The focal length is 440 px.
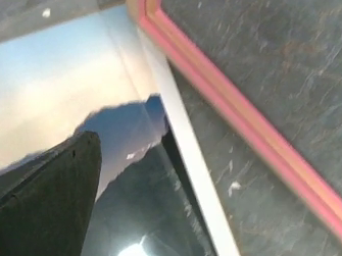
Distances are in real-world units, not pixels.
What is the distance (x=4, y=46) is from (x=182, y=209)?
0.207 m

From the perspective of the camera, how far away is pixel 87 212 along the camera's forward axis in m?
0.144

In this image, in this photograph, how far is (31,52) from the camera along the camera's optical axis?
0.395m

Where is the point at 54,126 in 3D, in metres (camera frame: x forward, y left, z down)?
(0.389, 0.096, -0.003)

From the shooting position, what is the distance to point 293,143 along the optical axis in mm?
381

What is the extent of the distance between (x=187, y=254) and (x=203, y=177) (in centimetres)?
6.3

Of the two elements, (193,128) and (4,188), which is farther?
(193,128)

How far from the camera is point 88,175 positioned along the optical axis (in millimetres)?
142

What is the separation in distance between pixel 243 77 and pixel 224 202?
11.0 centimetres

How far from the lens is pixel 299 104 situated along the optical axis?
38.3 centimetres

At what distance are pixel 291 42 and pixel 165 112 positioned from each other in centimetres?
13.1

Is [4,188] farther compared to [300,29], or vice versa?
[300,29]

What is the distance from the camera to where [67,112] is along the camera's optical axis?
1.277 feet

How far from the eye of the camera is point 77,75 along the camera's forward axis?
39.2 centimetres

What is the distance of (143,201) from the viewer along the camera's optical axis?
38.0 centimetres

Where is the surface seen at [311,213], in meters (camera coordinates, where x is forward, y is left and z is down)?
(0.375, -0.122, 0.074)

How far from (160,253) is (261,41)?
202 mm

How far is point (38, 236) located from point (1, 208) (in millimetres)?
19

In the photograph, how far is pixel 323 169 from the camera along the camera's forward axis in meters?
0.378

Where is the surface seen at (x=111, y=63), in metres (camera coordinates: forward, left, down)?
(0.391, 0.050, -0.057)
